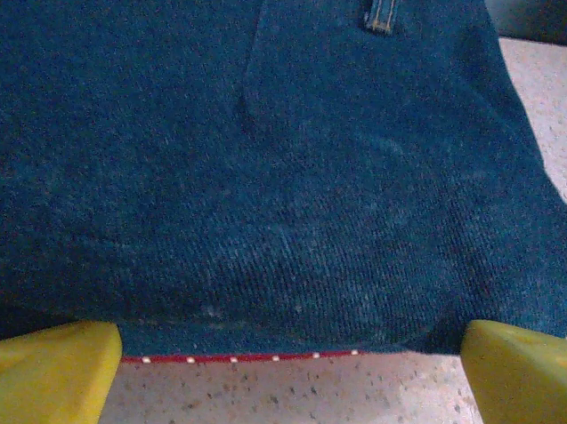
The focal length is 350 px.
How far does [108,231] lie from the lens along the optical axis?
86 millimetres

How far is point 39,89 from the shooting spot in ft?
0.382

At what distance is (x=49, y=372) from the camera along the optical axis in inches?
2.70

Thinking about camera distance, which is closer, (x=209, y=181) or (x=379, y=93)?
(x=209, y=181)

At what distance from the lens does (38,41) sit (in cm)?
12.9

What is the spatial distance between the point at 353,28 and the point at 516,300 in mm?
135

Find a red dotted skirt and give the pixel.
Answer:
[247, 356]

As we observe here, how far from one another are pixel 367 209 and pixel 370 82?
0.226 feet

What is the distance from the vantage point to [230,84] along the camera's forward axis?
0.132 m

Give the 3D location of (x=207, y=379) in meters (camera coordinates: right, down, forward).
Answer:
(-0.031, 0.069, 0.142)

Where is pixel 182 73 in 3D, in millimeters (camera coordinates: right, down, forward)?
(-38, -53, 132)

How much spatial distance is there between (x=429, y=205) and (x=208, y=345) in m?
0.079

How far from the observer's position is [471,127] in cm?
13.5

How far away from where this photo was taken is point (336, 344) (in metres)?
0.087

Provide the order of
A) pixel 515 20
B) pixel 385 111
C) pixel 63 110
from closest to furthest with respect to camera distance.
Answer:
1. pixel 63 110
2. pixel 385 111
3. pixel 515 20

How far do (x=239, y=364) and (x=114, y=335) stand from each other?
0.069 m

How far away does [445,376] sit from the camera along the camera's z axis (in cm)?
15.5

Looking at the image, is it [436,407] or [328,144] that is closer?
[328,144]
